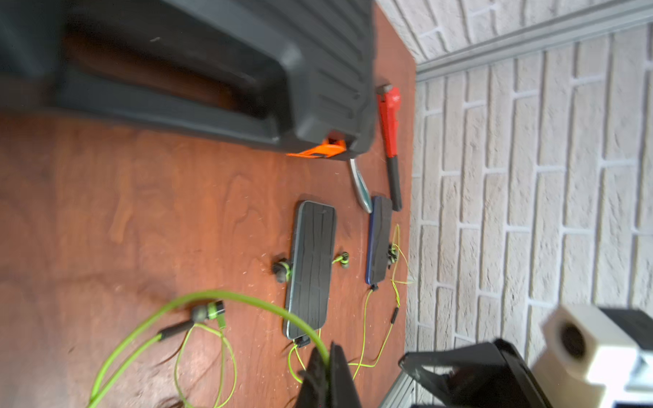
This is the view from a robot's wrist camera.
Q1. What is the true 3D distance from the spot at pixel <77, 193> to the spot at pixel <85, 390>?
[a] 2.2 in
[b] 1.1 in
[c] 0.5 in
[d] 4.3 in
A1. d

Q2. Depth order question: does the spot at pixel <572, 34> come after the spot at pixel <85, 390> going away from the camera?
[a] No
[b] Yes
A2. b

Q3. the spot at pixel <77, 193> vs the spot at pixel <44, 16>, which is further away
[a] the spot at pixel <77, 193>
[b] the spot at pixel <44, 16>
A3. a

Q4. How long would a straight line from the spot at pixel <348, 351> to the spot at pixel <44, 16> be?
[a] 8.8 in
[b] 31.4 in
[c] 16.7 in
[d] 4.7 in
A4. c

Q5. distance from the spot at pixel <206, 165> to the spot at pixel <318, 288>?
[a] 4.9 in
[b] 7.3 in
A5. b

